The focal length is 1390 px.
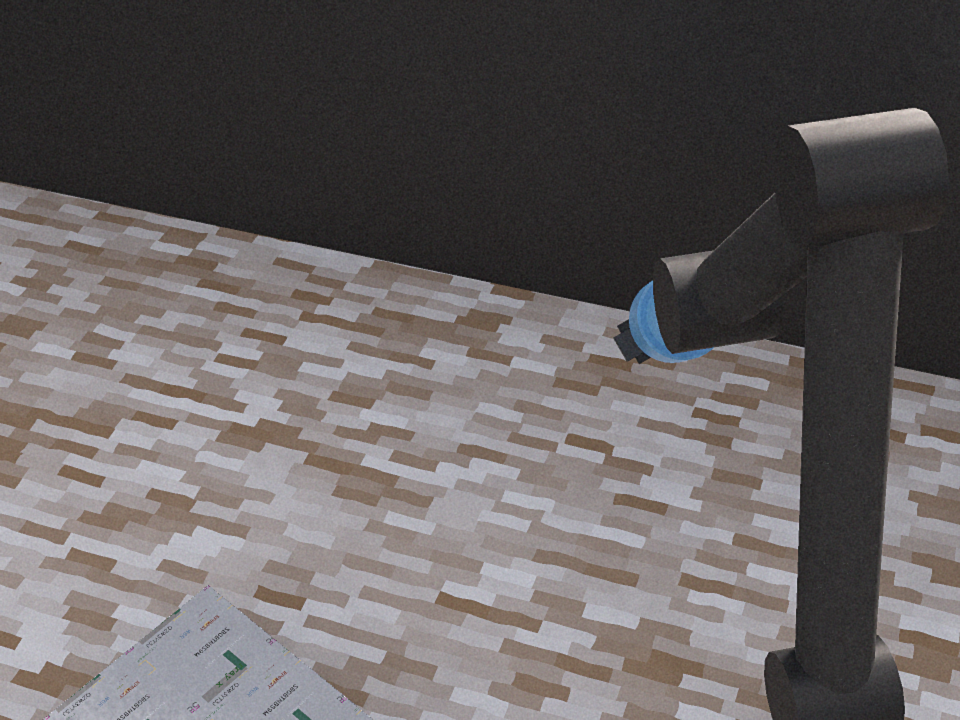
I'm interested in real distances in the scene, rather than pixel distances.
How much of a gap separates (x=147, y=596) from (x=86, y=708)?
0.14 meters

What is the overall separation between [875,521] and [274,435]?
590 mm

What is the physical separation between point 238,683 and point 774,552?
418 mm

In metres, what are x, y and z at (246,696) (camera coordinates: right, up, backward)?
(-0.156, -0.225, -0.928)

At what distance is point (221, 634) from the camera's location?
0.96 m

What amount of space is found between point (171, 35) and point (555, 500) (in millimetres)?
534

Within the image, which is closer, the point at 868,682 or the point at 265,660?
the point at 868,682

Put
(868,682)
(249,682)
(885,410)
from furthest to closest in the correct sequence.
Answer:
(249,682) → (868,682) → (885,410)

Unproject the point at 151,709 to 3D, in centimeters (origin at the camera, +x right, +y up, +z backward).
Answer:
(-21.9, -23.3, -92.4)

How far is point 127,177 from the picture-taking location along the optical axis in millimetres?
1373

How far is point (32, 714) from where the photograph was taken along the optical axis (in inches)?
38.91

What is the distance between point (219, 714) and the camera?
0.92m

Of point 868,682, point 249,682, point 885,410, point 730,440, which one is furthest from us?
point 730,440

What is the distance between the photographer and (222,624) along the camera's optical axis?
38.20 inches

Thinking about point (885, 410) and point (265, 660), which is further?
point (265, 660)

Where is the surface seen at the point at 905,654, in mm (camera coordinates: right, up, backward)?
(307, -212, -1000)

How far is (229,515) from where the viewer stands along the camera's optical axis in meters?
1.11

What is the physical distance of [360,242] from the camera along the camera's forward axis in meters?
1.32

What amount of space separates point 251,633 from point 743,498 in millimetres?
404

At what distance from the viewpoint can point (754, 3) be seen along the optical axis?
40.05 inches

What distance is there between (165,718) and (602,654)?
1.023ft

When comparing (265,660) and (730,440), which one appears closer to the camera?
(265,660)

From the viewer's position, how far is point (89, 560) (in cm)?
108.5
